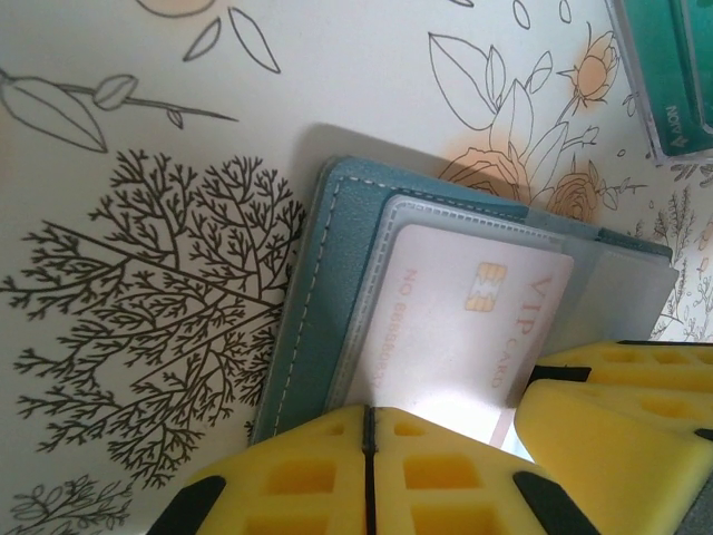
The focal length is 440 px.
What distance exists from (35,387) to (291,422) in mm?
44

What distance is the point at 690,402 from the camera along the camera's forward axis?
93 mm

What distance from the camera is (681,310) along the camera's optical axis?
0.691 ft

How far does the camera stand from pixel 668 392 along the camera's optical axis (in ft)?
0.325

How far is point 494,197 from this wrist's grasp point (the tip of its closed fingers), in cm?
5.8

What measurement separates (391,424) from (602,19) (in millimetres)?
111

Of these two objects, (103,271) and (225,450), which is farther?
(225,450)

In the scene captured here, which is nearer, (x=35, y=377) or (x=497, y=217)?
(x=35, y=377)

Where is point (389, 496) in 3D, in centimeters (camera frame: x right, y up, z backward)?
(0.4, -3.0, -5.7)

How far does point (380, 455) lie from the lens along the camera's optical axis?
0.068 metres

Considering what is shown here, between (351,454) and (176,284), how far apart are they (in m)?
0.039

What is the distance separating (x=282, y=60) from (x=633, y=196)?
132 mm

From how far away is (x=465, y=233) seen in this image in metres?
0.091

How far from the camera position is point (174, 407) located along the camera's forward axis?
0.076 m

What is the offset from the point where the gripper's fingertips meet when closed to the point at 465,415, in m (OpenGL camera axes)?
(0.025, -0.003, -0.017)

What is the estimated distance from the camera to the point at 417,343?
9.3 centimetres

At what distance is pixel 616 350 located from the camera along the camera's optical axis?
12.8 centimetres

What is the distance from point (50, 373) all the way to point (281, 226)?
0.041m

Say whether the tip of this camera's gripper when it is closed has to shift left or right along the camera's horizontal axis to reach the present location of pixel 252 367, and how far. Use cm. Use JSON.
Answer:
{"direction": "left", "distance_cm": 2.2}

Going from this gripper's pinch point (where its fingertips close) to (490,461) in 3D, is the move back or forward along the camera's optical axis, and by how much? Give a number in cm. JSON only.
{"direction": "back", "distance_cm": 2.8}

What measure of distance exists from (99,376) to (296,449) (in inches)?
1.30

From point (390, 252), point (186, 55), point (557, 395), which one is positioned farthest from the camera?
point (557, 395)

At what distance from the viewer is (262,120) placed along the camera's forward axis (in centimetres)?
6.9

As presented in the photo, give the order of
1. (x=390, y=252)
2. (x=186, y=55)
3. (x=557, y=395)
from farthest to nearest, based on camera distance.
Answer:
(x=557, y=395), (x=390, y=252), (x=186, y=55)

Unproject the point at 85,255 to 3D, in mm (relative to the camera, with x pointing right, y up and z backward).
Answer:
(-39, 2, -61)

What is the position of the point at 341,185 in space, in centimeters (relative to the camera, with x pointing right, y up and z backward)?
(-0.3, 1.4, -7.5)
